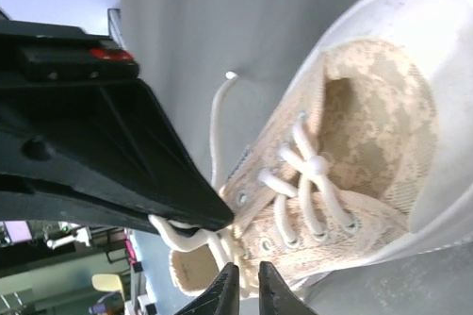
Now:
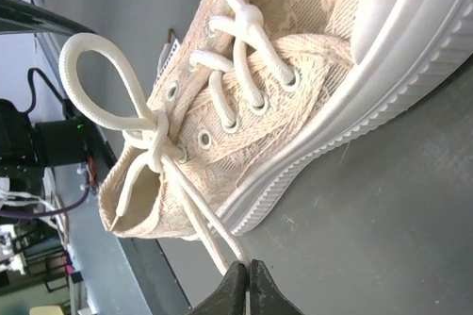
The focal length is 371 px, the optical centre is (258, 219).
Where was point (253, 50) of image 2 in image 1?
[318, 190]
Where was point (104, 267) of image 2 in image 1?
[163, 266]
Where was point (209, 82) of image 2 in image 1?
[274, 203]
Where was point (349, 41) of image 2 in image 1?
[406, 214]
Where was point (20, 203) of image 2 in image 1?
hidden
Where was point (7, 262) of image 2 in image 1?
[74, 234]
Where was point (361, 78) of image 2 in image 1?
[415, 242]
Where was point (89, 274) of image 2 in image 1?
[149, 267]
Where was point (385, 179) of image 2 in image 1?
[435, 289]
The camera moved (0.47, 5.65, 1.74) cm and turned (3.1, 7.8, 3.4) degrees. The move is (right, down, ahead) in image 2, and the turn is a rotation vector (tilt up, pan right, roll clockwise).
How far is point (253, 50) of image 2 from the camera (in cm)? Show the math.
Same point in image 1: (318, 190)
Lens distortion: small
With the camera's turn undone = (318, 190) rotated by (-3.1, -7.8, -3.4) degrees = (266, 208)
Parallax in y = 208 - 50 = 158 px
Pixels from centre = 208 - 219 = -11 px
Depth = (focal length * move down - pixels from centre * move ahead) / parallax = (371 * 5.65 - (-11) * 1.74) / 158 = (2096.15 - (-19.14)) / 158 = 2115.29 / 158 = 13.4 cm
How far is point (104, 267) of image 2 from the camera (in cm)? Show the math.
Same point in image 1: (163, 266)
Lens distortion: small
With the camera's turn undone = (163, 266) rotated by (-3.1, -7.8, -3.4) degrees = (110, 297)
Parallax in y = 297 - 267 = 30 px
Pixels from centre = 297 - 219 = 78 px
Depth = (focal length * move down - pixels from centre * move ahead) / parallax = (371 * 5.65 - 78 * 1.74) / 30 = (2096.15 - 135.72) / 30 = 1960.43 / 30 = 65.3 cm
